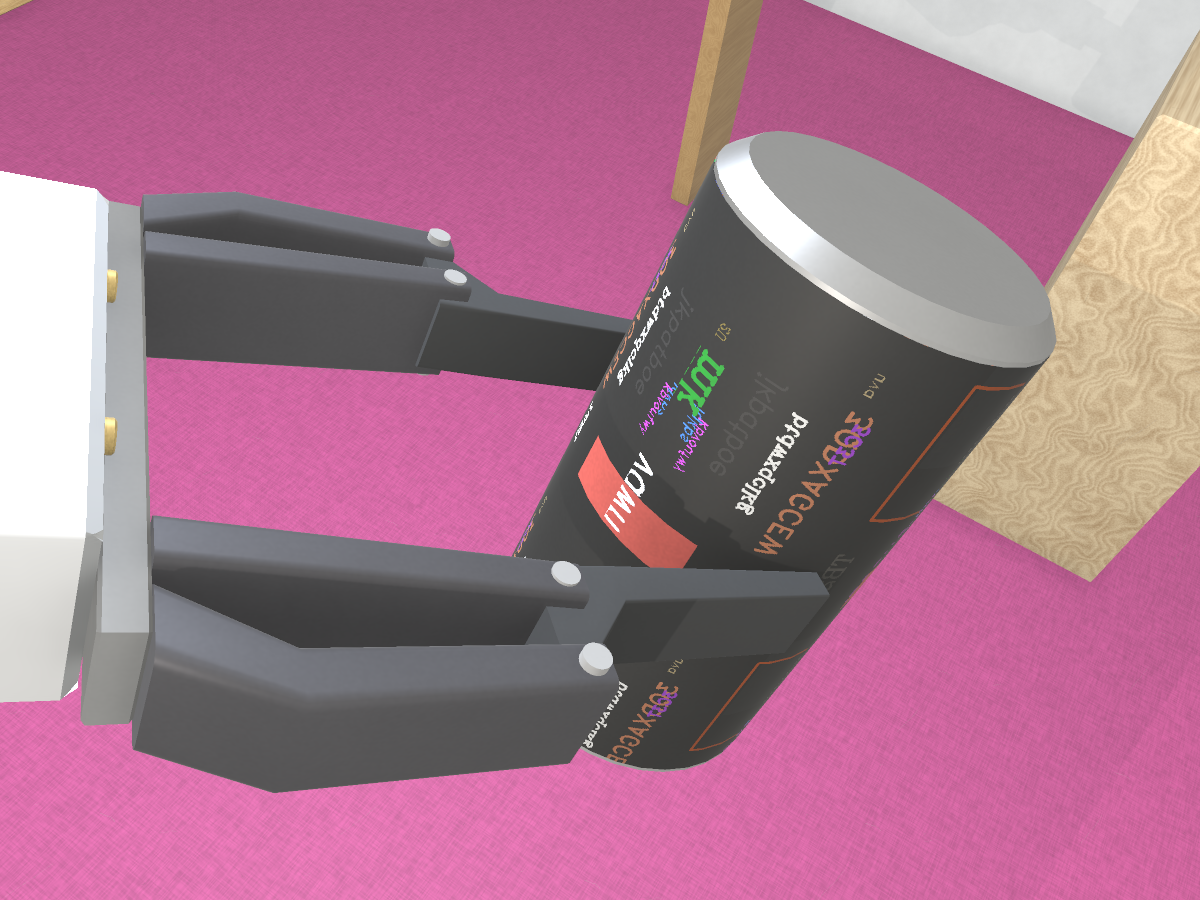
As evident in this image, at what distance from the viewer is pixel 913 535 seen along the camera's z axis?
152.5cm

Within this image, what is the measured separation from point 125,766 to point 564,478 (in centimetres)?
119.2

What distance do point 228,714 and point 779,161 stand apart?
0.121 m

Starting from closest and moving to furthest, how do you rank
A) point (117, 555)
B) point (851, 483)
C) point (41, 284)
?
point (117, 555), point (41, 284), point (851, 483)

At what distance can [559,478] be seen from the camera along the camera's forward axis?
8.26 inches

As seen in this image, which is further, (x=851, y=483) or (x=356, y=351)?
(x=356, y=351)

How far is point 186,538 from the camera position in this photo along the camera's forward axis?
12.9cm

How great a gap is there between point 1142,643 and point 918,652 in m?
0.333

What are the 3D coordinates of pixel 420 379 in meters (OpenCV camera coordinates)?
(-0.281, -0.110, 1.610)

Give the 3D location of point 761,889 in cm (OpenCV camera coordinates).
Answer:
(18.7, 50.9, 119.1)

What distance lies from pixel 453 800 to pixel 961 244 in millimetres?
1155

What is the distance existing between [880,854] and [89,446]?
126.9 cm

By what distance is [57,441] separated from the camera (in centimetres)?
12.6

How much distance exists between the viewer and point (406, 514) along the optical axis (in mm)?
1455

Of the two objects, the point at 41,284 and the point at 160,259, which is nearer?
the point at 41,284

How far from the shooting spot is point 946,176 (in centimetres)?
208.6

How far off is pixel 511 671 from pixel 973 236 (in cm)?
11.6

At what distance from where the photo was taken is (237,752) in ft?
0.413

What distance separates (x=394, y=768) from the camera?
136mm

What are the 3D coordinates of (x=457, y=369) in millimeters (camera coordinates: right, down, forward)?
(-29, -17, 212)

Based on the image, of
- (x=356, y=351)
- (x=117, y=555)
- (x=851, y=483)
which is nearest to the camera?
(x=117, y=555)

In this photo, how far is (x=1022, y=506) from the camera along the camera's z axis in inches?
58.24
